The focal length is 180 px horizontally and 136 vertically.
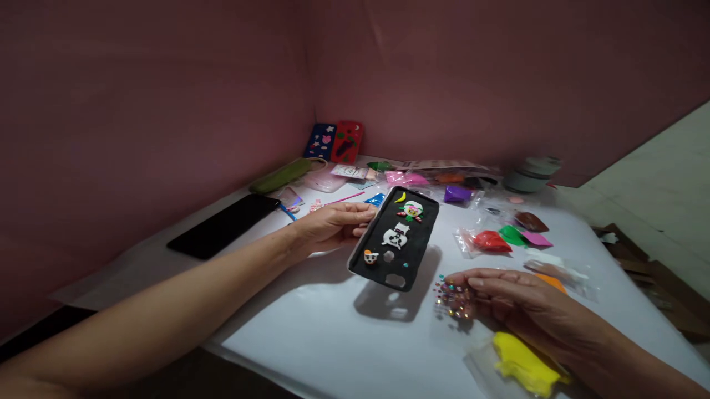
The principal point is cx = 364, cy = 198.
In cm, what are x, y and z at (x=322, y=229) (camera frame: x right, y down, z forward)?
(-4.8, 4.7, 20.0)

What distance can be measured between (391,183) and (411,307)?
0.307m

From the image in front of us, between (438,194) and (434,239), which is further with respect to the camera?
(438,194)

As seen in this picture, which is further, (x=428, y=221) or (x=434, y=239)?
(x=434, y=239)

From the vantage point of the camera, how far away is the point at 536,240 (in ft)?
0.955

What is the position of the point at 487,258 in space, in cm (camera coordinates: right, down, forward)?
(19.2, 12.3, 27.4)

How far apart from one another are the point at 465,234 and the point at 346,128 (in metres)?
0.473

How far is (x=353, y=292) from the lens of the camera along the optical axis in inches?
8.54

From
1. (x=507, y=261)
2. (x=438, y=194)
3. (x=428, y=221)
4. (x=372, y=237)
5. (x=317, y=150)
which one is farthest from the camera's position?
(x=317, y=150)

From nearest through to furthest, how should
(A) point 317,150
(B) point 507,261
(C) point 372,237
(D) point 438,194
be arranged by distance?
(C) point 372,237
(B) point 507,261
(D) point 438,194
(A) point 317,150

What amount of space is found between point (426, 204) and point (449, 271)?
13.2 centimetres

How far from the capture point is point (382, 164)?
434 millimetres

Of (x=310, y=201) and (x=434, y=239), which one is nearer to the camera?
(x=434, y=239)

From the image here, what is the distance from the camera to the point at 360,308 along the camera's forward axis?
0.665 ft

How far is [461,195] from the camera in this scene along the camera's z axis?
0.379 m

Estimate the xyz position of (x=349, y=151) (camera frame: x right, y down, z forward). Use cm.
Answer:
(-4.4, -18.8, 52.0)

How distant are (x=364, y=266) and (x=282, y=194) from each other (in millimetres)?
294

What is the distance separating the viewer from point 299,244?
206mm

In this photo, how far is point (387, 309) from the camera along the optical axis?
0.205m

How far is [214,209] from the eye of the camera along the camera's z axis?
31.6 cm

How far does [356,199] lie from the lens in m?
0.376

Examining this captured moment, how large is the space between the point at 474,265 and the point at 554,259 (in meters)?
0.107

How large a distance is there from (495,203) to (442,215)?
0.142 metres
